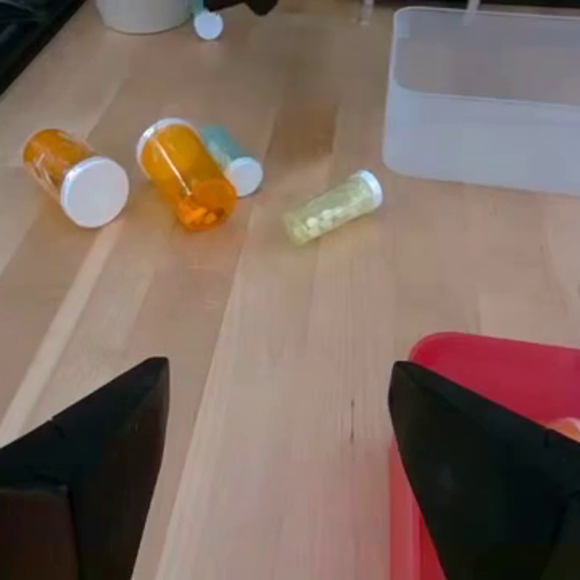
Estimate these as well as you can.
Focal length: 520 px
Is it false that the white cap located at (95, 184) sits right of the photo's centre?
yes
To reach the translucent orange medicine bottle located at (182, 169) from the image centre, should the gripper move away from or towards the image's right edge?
away from
